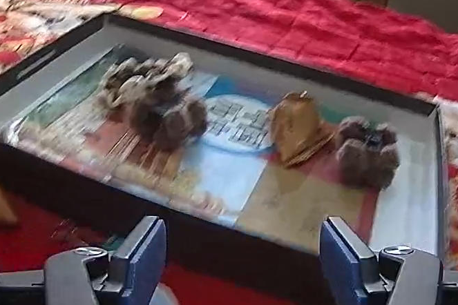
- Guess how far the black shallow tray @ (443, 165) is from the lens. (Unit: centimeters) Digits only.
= 33.9
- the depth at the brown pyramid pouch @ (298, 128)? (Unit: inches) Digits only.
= 14.6
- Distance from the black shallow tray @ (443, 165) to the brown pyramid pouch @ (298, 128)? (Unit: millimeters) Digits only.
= 108
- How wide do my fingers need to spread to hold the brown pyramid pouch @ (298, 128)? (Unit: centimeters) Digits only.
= 4.2
